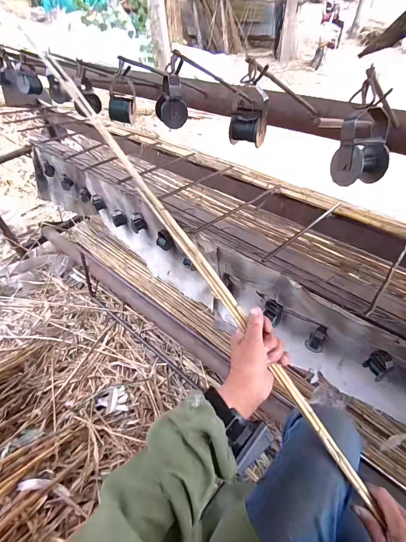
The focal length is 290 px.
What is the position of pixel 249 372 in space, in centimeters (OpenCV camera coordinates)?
(5.8, 12.7, 35.6)

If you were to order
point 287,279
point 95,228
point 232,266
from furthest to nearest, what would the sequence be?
point 95,228 > point 232,266 > point 287,279

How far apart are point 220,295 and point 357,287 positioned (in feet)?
1.208

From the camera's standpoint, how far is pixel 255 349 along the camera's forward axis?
0.367m

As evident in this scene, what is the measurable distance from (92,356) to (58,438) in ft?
1.302

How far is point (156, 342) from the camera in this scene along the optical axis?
1.407 meters

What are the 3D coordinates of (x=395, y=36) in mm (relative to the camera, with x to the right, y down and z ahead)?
(1108, -1353, 1646)

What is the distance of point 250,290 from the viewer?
86.6 centimetres

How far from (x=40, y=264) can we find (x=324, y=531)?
6.218 feet

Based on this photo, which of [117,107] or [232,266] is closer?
[117,107]

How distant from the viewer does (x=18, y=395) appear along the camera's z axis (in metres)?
1.195

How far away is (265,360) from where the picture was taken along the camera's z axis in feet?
1.211

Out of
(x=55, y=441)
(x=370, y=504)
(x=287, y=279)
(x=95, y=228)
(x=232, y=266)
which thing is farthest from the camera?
(x=95, y=228)

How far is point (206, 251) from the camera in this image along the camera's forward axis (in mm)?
905

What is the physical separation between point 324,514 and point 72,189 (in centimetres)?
161.1

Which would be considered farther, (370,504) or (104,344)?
(104,344)

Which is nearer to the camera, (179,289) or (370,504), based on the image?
(370,504)

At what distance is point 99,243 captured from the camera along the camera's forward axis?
5.965 ft

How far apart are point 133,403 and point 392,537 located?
0.941 m

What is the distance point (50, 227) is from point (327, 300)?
169.5cm

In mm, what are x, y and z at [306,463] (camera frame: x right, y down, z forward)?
(147, 274, 407)

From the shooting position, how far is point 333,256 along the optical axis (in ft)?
2.827

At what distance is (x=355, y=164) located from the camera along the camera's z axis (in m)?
0.321
